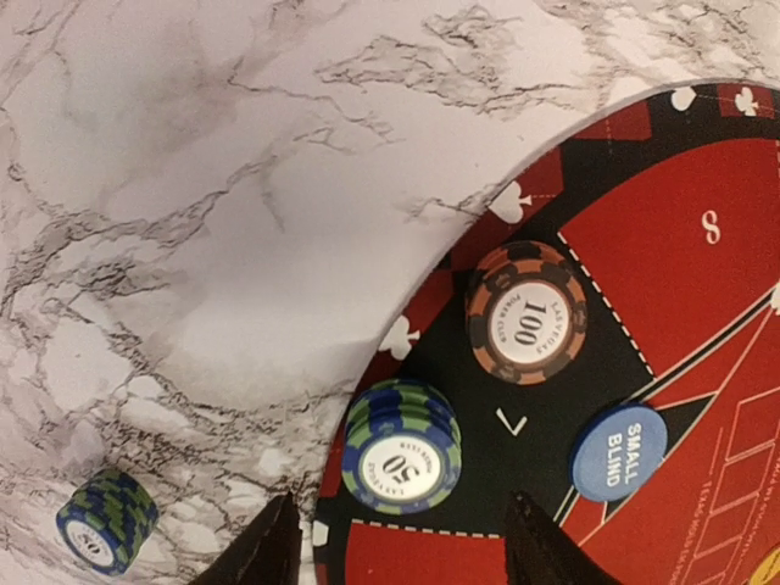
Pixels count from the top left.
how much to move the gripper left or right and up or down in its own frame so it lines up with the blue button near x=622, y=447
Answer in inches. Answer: right: 3.7 in / down: 1.2 in
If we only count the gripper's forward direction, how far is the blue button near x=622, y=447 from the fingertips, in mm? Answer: 47 mm
